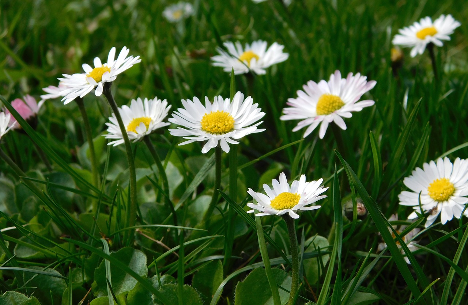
distance from camera to the green flower stem near (130,162) in cm? Format: JSON
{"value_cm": 15.4}
Now find how far the yellow pollen disc near (217,122) is from the green flower stem near (130,162). Use cm. Format: JSON
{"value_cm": 2.4}
What's the camera's distance to the small daisy flower near (328,102) in cm? Format: JSON
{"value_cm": 16.4}
Give me the depth of the yellow pollen disc near (217,122). Use cm. Format: JSON
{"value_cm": 14.8}
Give the 3D distance separating the daisy flower near (217,121) and the small daisy flower near (328,102). Use cm. Format: JSON
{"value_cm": 3.3}
what depth is the daisy flower near (217,121) at
Use cm. Format: JSON
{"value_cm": 14.9}
How far does the spot at (173,93) lie from the point of view of this shot in cm? Format: JSON
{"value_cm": 21.5}
Which object lies further away from the lens, the spot at (97,111) or the spot at (400,182)? Format: JSON
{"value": "spot at (97,111)"}
